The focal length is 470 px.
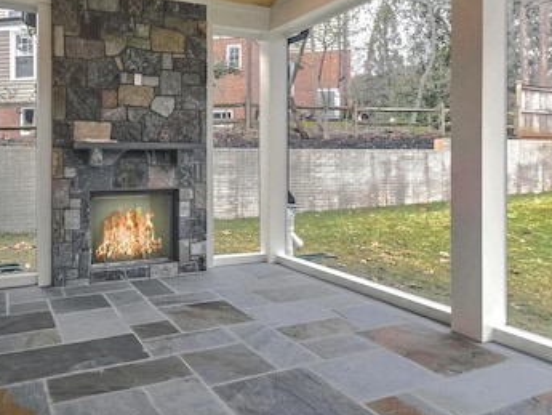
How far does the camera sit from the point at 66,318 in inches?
129

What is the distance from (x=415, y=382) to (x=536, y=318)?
1.06 meters

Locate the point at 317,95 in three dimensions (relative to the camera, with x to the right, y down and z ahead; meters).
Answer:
(0.40, -1.14, 4.80)

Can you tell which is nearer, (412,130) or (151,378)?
(151,378)

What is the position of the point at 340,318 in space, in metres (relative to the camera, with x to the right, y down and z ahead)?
(0.43, 0.77, 3.53)

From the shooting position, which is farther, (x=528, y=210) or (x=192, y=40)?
(x=192, y=40)

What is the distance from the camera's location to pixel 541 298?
316 cm

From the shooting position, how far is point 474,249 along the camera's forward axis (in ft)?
10.3

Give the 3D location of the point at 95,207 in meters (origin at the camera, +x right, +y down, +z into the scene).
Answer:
(-1.69, 0.00, 4.25)

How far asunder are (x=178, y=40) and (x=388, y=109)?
2052 mm

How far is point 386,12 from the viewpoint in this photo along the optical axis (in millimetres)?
3964

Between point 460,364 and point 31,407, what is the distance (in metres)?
2.22

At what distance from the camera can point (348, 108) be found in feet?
14.8

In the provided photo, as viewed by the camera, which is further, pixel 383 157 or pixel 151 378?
pixel 383 157

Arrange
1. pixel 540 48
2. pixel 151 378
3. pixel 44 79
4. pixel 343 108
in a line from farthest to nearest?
pixel 343 108
pixel 44 79
pixel 540 48
pixel 151 378

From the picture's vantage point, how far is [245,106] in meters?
5.09

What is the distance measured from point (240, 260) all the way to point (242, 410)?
9.51ft

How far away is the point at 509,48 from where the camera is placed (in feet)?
10.2

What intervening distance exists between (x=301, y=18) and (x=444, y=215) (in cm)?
228

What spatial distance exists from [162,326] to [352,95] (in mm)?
2658

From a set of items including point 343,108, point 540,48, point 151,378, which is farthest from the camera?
point 343,108

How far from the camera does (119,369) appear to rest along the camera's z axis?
8.34ft

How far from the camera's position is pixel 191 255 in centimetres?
467
